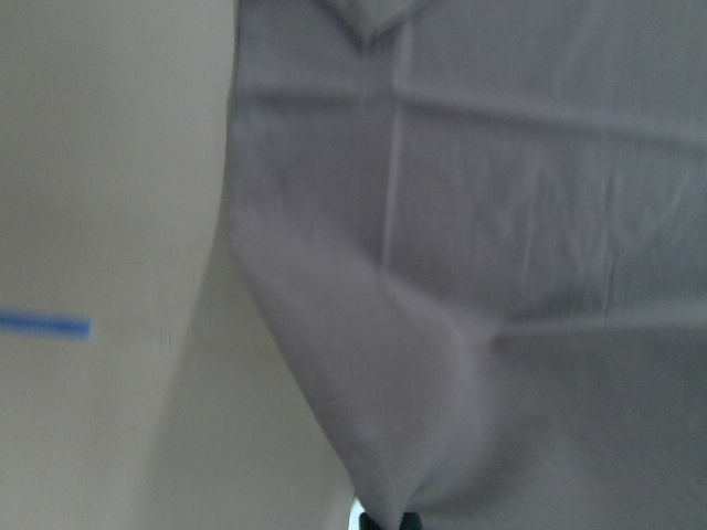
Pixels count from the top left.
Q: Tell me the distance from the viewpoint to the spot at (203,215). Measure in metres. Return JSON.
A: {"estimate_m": 0.326}
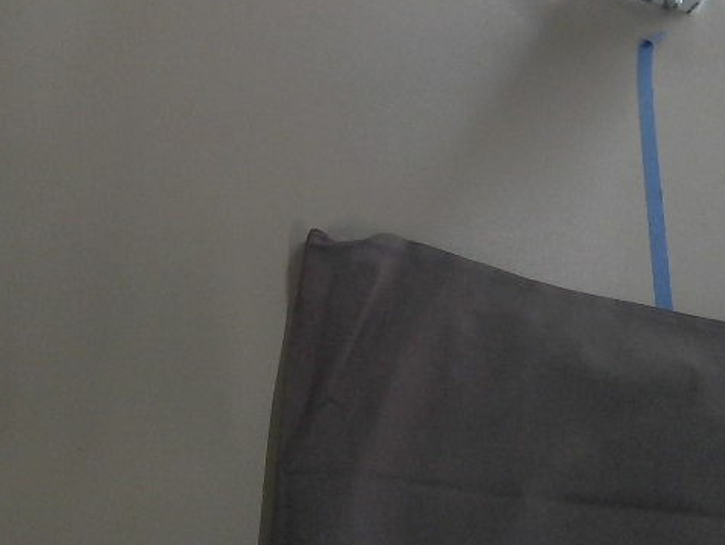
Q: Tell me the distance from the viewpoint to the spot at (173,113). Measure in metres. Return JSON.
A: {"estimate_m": 0.335}
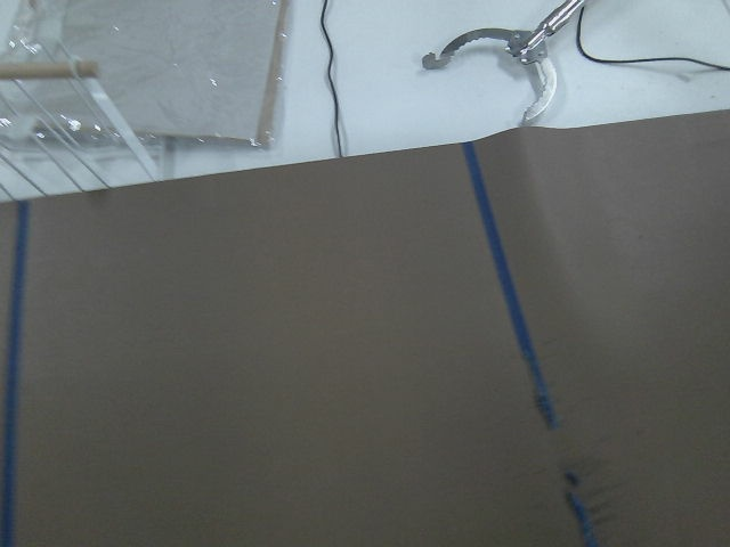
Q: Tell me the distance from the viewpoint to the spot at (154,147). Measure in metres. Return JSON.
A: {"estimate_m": 0.612}
